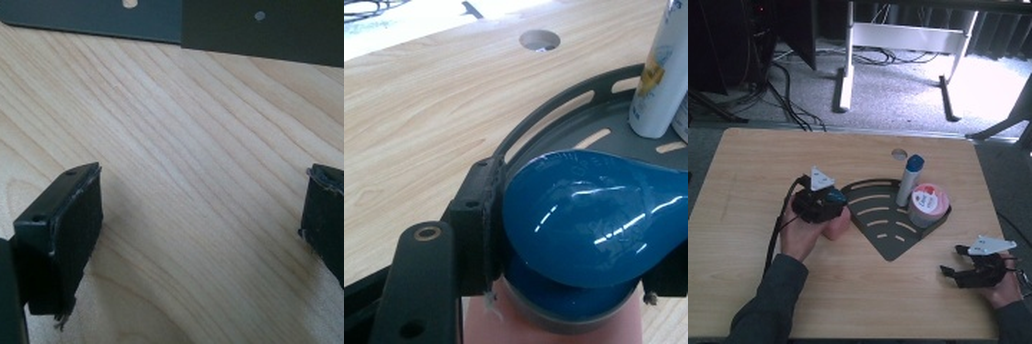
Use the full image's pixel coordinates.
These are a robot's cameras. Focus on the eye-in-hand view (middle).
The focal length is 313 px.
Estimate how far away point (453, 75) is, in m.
0.331
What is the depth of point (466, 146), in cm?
26.9
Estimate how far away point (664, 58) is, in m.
0.224
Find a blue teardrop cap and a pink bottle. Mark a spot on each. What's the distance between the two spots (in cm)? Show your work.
Blue teardrop cap: pixel (604, 215), depth ≈ 7.2 cm
Pink bottle: pixel (553, 319), depth ≈ 8.0 cm
Offset in the image plane ≈ 3.0 cm
Depth offset = 8.0 − 7.2 = 0.8 cm
Distance = √(offset in the image plane² + depth offset²) = √(3.0² + 0.8²) = 3.1 cm
